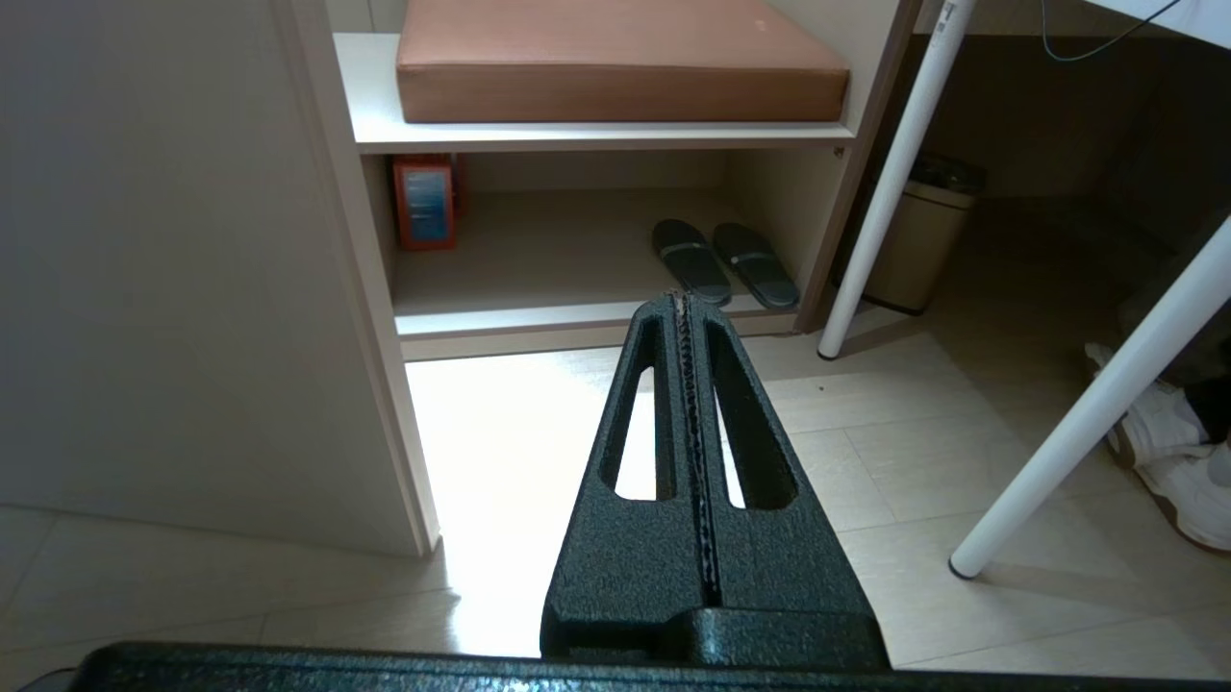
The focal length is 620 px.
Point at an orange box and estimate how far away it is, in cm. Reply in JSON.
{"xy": [424, 201], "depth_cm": 117.5}
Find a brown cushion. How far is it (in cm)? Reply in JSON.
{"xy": [616, 58], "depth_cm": 90.6}
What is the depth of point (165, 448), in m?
0.727
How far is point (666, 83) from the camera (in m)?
0.924
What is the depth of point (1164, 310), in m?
0.567
